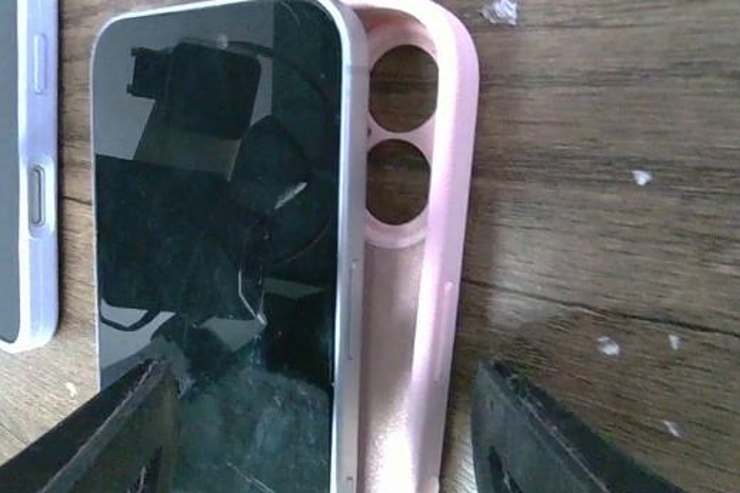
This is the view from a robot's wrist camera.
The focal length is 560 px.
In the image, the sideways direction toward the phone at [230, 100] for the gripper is left.
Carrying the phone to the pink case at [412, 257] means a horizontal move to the right in the frame.
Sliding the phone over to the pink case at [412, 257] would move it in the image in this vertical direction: down.
